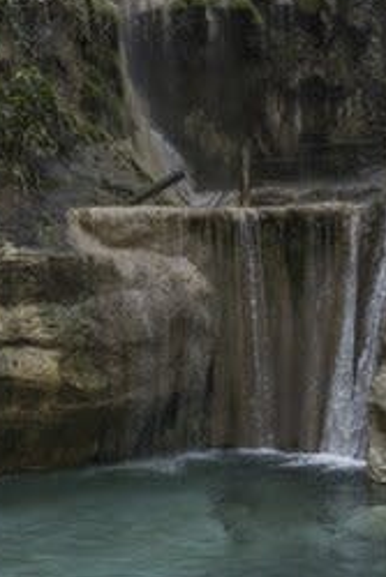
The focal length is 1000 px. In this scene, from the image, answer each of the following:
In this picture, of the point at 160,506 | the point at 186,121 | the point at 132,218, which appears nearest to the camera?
the point at 160,506

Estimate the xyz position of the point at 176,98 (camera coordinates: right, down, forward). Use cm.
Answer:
(-29, -342, 1767)

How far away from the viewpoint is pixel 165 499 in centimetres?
918

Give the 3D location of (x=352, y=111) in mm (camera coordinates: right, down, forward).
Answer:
(3094, -3441, 19268)

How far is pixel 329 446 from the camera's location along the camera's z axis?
11047mm

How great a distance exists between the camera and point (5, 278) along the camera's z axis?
9.56m

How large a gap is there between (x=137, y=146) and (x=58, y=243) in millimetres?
4590

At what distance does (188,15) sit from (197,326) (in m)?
8.63

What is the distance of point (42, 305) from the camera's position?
32.0 ft

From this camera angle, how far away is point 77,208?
11.1 m

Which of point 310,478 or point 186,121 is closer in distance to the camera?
point 310,478

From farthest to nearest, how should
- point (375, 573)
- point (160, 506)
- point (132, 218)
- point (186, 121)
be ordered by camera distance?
1. point (186, 121)
2. point (132, 218)
3. point (160, 506)
4. point (375, 573)

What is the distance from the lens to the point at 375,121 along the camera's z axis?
1930cm

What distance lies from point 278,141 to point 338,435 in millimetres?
8969

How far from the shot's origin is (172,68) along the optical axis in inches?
696

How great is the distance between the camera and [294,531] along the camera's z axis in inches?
321

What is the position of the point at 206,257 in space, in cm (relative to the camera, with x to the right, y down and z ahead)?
(16, -36, 1135)

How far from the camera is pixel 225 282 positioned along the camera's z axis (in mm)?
11431

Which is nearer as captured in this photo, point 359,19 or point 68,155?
point 68,155

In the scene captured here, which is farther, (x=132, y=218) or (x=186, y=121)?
(x=186, y=121)

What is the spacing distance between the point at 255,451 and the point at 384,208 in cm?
307

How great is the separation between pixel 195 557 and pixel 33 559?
1210 mm

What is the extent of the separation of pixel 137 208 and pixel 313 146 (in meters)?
8.51
